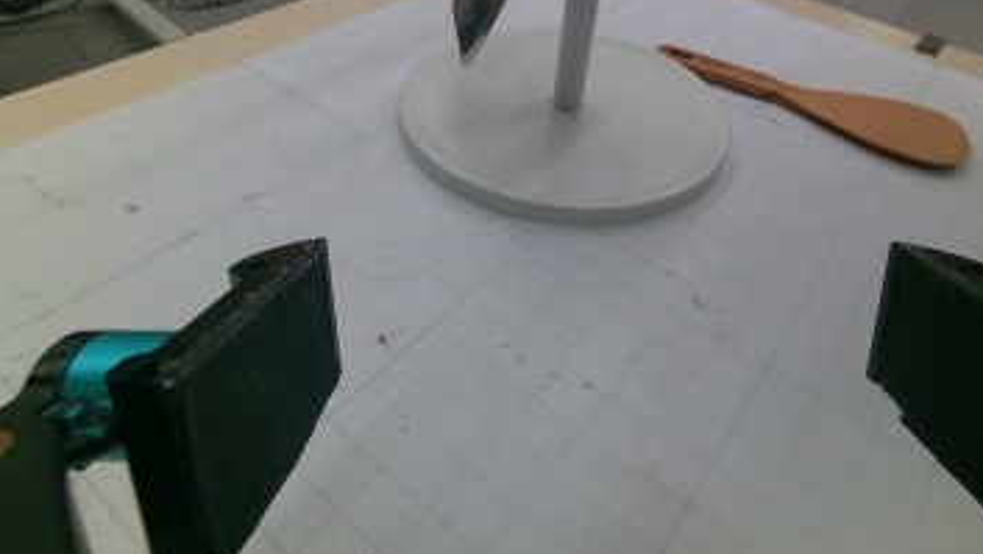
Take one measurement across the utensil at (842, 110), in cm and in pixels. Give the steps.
Real size ≈ 22.1 cm
Endpoints: (658, 49), (970, 153)
Apparent size = √((970 - 658)² + (153 - 49)²) = 329 px
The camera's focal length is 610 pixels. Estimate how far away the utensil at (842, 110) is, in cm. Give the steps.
Depth = focal length × real size / apparent size = 610 × 22.1 / 329 = 41.0 cm
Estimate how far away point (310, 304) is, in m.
0.086
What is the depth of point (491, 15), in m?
0.295
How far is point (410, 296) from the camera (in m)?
0.276
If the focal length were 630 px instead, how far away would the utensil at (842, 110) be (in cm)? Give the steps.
Depth = focal length × real size / apparent size = 630 × 22.1 / 329 = 42.3 cm
